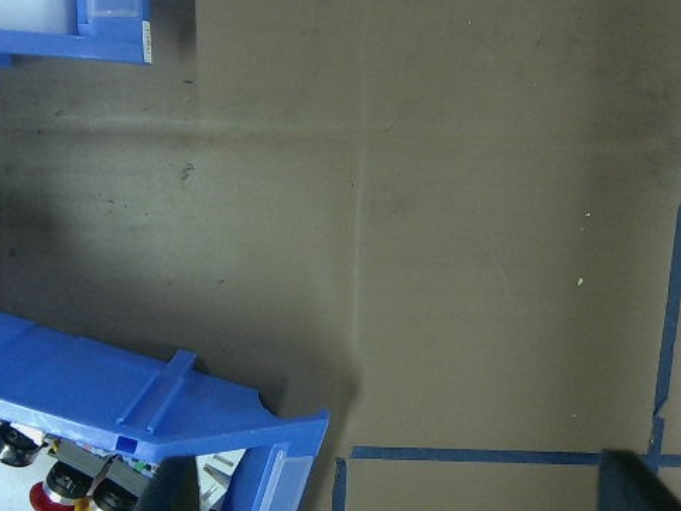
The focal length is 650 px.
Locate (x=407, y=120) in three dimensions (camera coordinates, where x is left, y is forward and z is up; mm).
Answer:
(-45, 439, 92)

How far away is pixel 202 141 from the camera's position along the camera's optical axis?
17.46 inches

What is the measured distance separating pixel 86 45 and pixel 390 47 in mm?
188

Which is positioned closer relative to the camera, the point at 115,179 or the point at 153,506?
the point at 153,506

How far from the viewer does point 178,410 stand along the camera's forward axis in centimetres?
41.8

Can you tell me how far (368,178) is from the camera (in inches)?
17.65

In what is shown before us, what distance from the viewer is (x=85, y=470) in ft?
1.444

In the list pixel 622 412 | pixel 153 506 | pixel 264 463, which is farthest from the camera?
pixel 622 412

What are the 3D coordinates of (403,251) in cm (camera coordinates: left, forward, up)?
(-4.4, 45.9, 0.3)

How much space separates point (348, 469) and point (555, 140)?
0.283m

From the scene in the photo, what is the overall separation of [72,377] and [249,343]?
0.120 m

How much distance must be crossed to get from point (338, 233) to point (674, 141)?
0.783 feet

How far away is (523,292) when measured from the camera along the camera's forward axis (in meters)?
0.465

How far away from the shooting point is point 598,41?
16.80 inches

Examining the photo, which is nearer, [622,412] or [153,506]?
[153,506]

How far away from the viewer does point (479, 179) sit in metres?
0.448

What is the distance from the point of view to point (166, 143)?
44.4cm

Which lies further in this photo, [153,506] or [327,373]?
[327,373]

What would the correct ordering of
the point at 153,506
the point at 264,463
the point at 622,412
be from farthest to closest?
1. the point at 622,412
2. the point at 264,463
3. the point at 153,506

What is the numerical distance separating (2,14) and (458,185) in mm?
317

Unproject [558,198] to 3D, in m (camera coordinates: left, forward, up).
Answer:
(-0.151, 0.450, 0.040)

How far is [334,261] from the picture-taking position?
461 mm

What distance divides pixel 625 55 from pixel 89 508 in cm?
46.9
